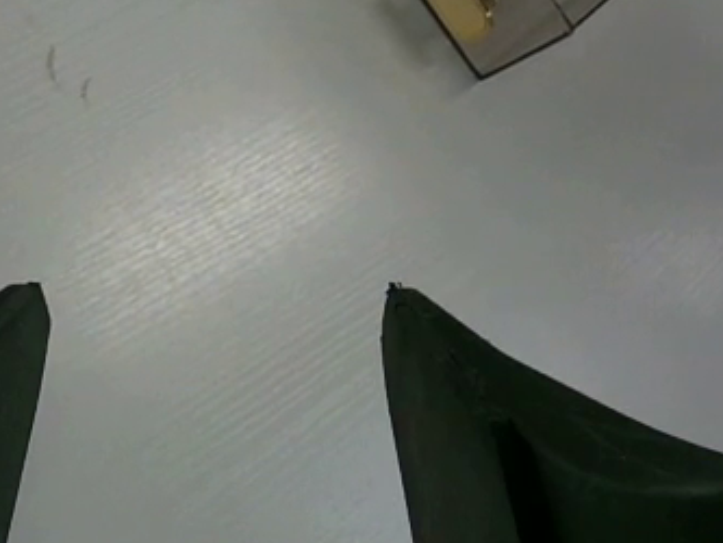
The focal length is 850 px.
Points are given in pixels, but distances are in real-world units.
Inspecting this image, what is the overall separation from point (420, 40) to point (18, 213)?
204 millimetres

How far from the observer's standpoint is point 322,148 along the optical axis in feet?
1.224

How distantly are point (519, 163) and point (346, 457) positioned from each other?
16.3 cm

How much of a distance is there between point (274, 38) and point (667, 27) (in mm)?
232

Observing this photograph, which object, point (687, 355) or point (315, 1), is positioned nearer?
point (315, 1)

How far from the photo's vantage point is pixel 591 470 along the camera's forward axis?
7.4 centimetres

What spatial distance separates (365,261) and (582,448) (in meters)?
0.295

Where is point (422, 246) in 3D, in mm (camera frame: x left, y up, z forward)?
(-26, 12, 390)

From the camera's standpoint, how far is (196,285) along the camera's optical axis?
34.0 centimetres

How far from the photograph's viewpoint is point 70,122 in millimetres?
324

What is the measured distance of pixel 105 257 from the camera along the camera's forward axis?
0.325 metres

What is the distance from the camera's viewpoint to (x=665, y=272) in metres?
0.452

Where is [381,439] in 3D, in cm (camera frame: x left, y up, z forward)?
(-0.7, -7.0, 36.9)

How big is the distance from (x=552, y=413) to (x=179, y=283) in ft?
0.858

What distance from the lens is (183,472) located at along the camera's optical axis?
0.330 metres

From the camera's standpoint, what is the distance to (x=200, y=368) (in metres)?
0.337

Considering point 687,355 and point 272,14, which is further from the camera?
point 687,355

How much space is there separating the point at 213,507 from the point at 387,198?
0.151 m

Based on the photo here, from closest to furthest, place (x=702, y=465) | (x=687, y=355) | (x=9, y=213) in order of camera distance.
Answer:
(x=702, y=465) → (x=9, y=213) → (x=687, y=355)

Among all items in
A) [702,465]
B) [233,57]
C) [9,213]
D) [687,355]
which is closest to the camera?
[702,465]

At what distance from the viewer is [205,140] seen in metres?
0.349

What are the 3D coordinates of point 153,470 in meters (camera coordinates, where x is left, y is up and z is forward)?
(0.080, -0.076, 0.324)

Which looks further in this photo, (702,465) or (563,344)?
(563,344)
